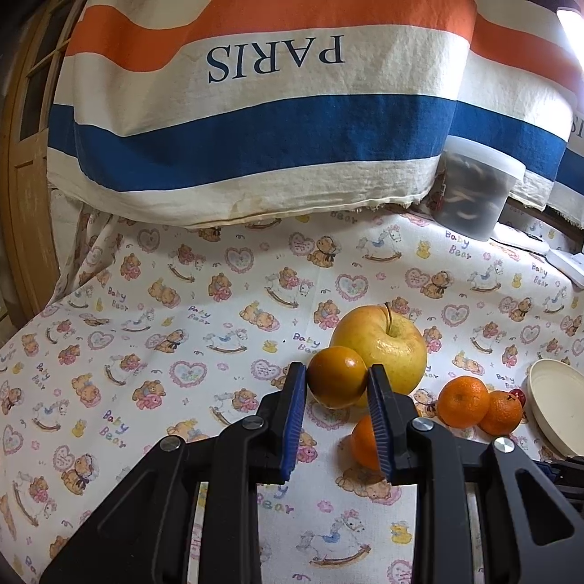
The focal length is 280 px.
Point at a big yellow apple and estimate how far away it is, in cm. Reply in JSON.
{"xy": [381, 335], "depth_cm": 21.3}
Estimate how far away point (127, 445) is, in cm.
14.2
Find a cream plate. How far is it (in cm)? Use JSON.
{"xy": [558, 400], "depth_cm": 26.8}
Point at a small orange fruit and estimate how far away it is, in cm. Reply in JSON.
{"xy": [463, 400], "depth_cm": 21.2}
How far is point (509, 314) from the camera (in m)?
0.31
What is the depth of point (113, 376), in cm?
19.6
